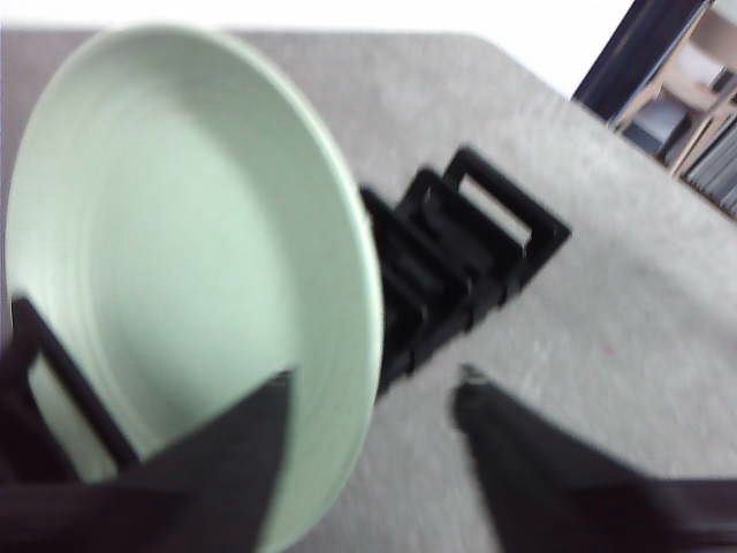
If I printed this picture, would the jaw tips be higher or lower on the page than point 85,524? The jaw tips are higher in the picture.
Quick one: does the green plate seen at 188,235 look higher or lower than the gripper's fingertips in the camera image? The green plate seen at 188,235 is higher in the camera image.
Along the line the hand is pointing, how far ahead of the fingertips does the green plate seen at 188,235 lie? Estimated 9.5 cm.
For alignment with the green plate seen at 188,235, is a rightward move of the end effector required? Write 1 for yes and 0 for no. 0
